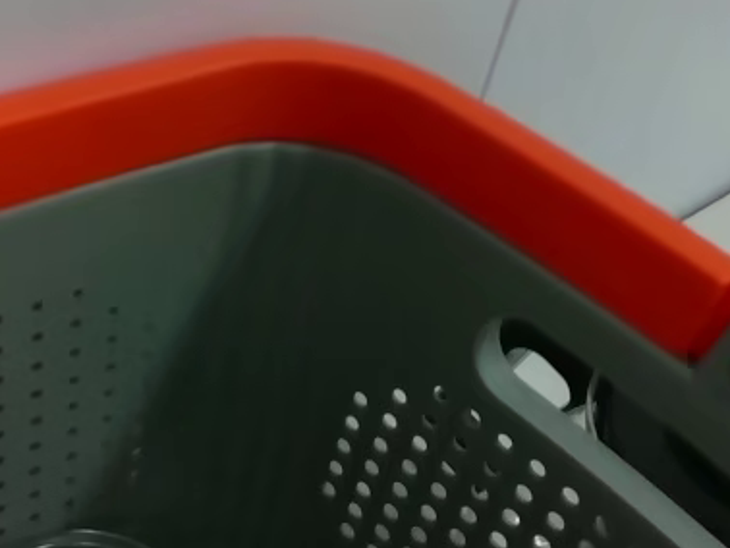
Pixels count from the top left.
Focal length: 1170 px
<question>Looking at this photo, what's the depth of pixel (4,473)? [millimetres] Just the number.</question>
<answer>299</answer>
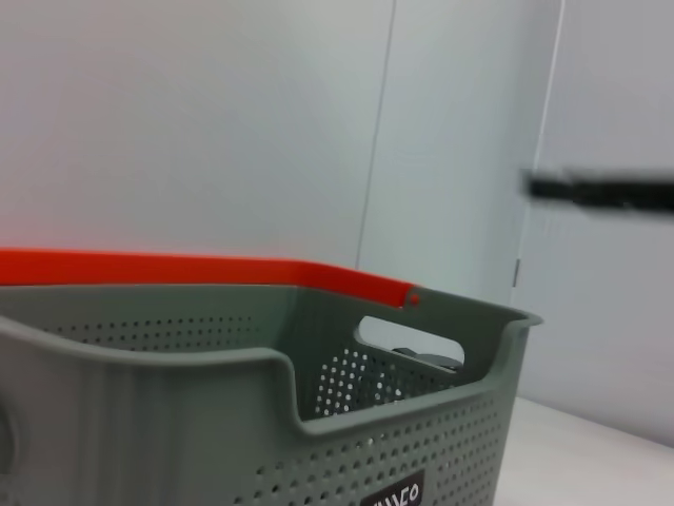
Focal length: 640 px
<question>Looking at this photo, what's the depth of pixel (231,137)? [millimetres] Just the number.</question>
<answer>549</answer>
